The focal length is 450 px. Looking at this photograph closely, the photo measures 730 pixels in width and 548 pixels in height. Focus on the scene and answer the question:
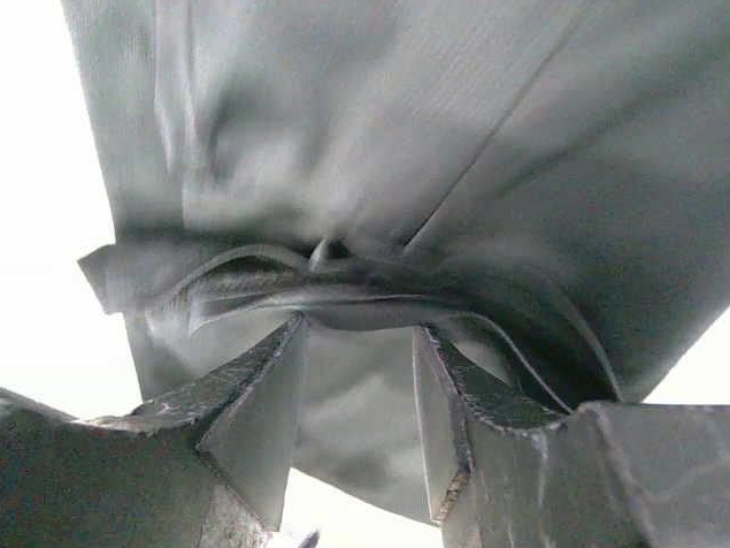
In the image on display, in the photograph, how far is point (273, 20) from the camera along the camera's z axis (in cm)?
10.9

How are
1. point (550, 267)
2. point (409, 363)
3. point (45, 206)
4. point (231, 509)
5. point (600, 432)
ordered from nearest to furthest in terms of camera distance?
point (600, 432) → point (231, 509) → point (550, 267) → point (409, 363) → point (45, 206)

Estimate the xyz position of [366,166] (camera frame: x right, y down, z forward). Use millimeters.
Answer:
(0, -30, 125)

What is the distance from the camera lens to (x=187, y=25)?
0.118 m

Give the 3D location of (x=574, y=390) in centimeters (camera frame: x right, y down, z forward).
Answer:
(6.5, 3.6, 13.9)

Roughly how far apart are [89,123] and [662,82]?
173mm

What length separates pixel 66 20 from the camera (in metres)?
0.132

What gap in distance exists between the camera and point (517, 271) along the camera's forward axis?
127 mm

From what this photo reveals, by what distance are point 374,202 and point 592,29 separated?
0.066 metres

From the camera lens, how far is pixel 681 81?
0.089 meters

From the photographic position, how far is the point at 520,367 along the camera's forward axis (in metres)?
0.141

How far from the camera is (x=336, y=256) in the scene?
5.68 inches

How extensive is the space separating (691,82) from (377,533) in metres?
0.317

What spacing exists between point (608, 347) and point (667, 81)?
0.072 m

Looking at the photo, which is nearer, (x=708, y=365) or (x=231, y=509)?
(x=231, y=509)

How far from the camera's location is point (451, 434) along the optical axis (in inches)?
2.87

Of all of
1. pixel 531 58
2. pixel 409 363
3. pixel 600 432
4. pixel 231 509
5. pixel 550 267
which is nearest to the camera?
pixel 600 432

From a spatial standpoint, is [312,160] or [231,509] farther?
[312,160]

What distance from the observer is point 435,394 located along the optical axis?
0.308 feet

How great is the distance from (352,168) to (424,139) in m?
0.023

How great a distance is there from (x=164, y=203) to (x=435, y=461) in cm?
12.6

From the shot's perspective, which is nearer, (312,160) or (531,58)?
(531,58)

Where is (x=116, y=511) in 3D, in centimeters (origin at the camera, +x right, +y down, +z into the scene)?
(-2.7, 2.6, 4.9)
